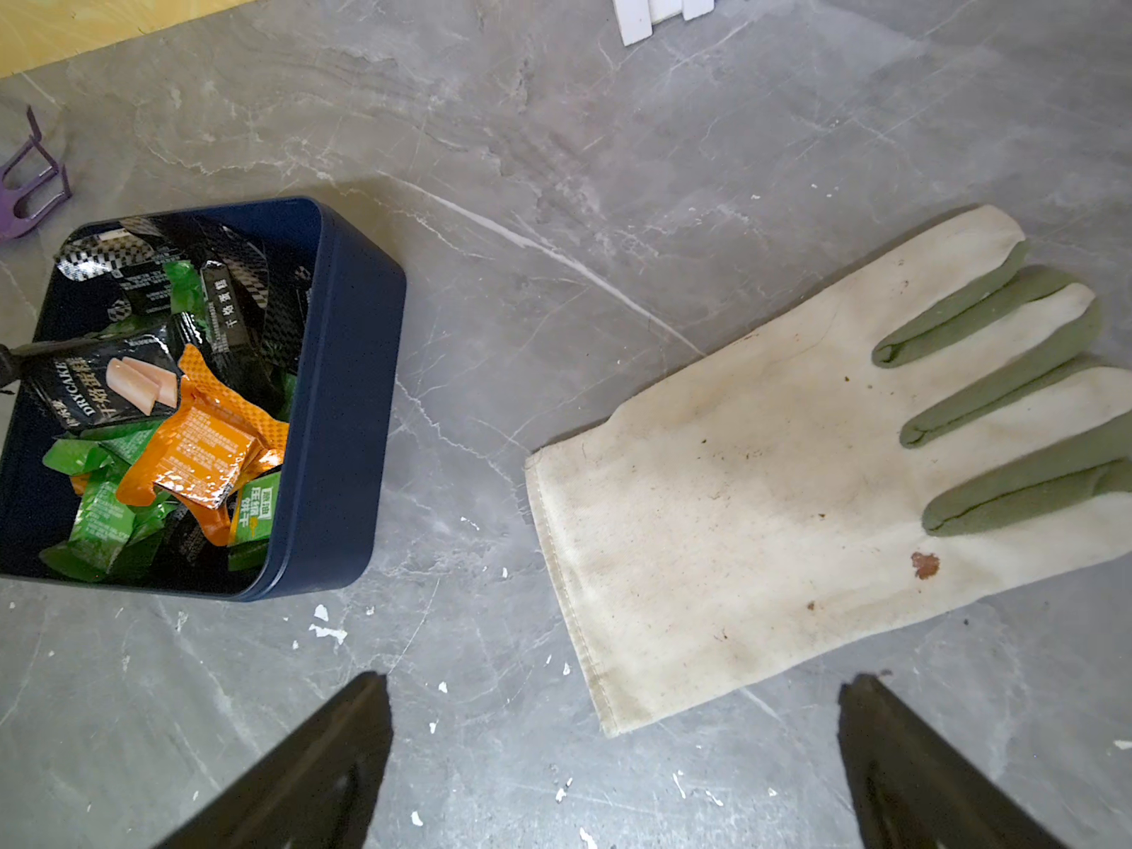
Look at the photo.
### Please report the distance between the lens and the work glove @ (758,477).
217 millimetres

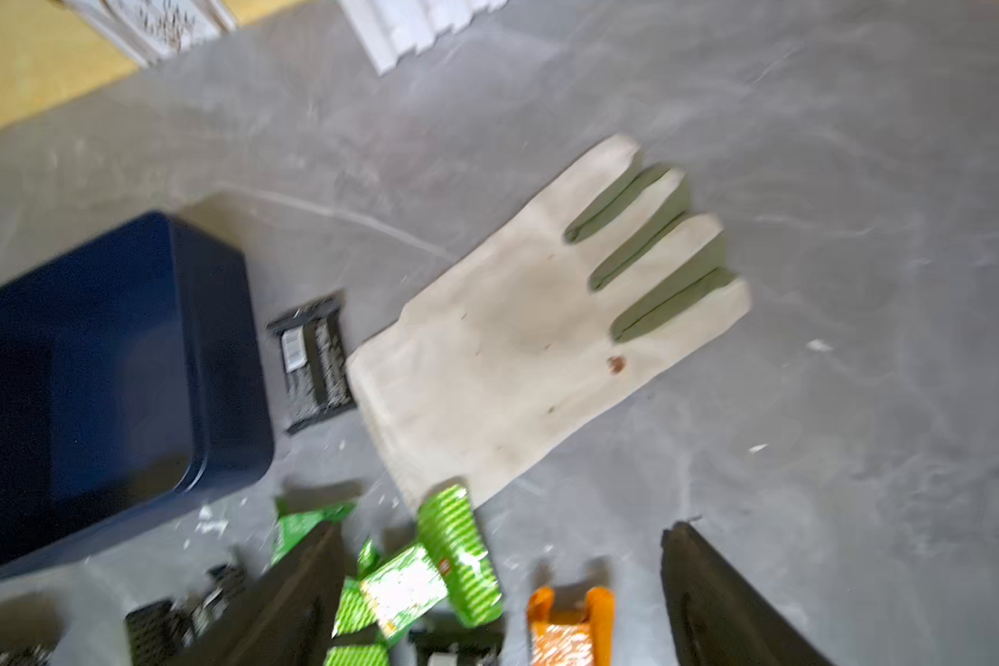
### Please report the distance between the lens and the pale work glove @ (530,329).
254 millimetres

